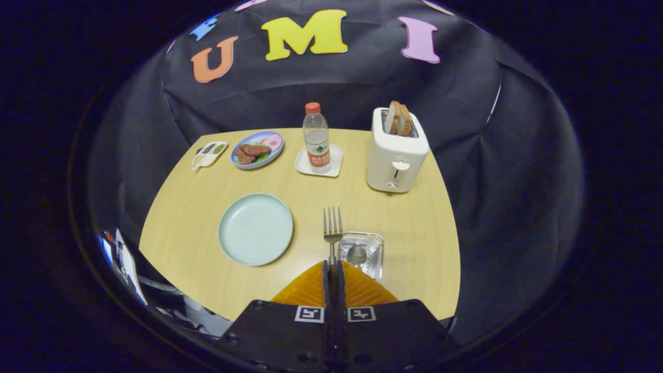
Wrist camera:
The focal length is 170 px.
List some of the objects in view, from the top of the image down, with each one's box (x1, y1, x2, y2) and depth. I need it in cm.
bread slice: [384, 101, 401, 135], 32.6 cm
plastic water bottle: [303, 102, 330, 174], 33.9 cm
bread slice: [398, 104, 412, 137], 32.8 cm
white toaster: [367, 108, 429, 193], 32.4 cm
brown meat: [239, 144, 271, 156], 50.9 cm
white square plate: [295, 144, 343, 177], 50.4 cm
blue round plate: [218, 193, 293, 266], 36.6 cm

